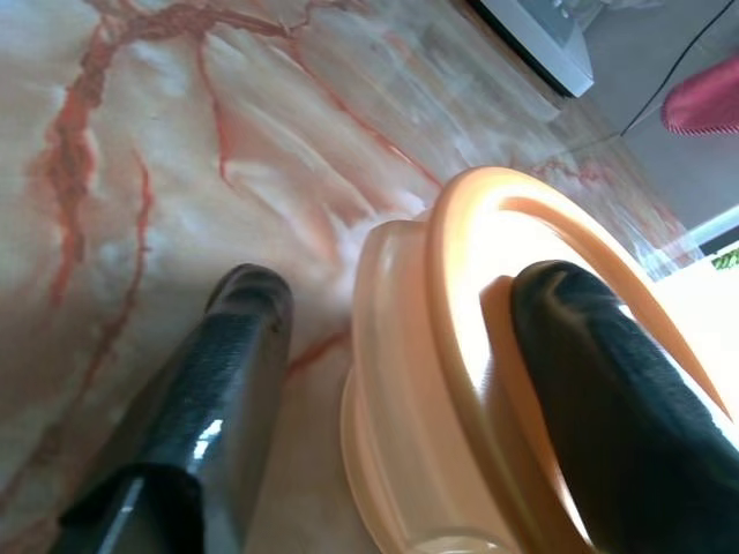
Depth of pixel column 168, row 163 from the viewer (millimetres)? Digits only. 137
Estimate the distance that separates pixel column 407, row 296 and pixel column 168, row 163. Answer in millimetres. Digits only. 90
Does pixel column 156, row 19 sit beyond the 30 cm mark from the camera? nope
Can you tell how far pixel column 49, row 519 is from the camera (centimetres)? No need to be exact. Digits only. 8
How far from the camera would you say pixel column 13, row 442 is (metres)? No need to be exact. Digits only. 0.08
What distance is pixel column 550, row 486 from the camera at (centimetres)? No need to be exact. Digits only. 7
